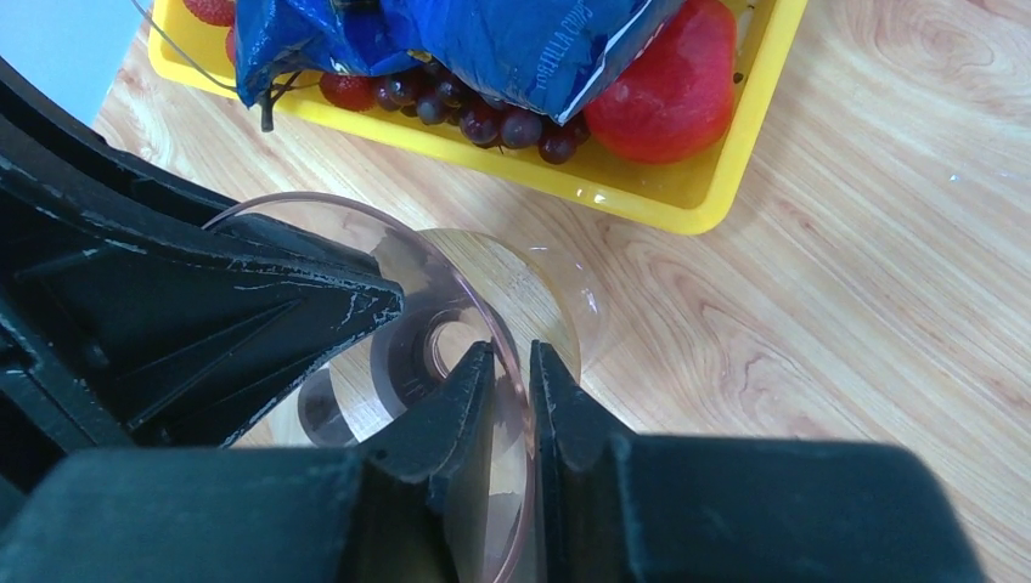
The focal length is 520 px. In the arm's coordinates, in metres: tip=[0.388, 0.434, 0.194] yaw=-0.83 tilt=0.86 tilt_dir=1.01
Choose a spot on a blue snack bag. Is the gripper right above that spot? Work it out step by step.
Blue snack bag: at (542, 51)
Spot straight below the gripper: (592, 302)
Gap right in the picture ≈ 0.011 m, after correcting for the viewing angle (in raw pixels, the point is left of the landing spot)
Gap up in the picture ≈ 0.090 m
Picture right, in the arm's axes = (cos(yaw), sin(yaw)) = (cos(-0.83), sin(-0.83)) = (0.675, -0.738)
Picture up, in the arm's axes = (-sin(yaw), cos(yaw)) = (0.738, 0.675)
Move = gap right × picture right + gap up × picture up = 0.011 × (0.675, -0.738) + 0.090 × (0.738, 0.675) = (0.074, 0.053) m
New position = tip + move = (0.388, 0.434) + (0.074, 0.053) = (0.462, 0.487) m
Length of the move = √(0.074² + 0.053²) = 0.091 m
Lined up (within 0.02 m)? 0.091 ≥ 0.02, so no
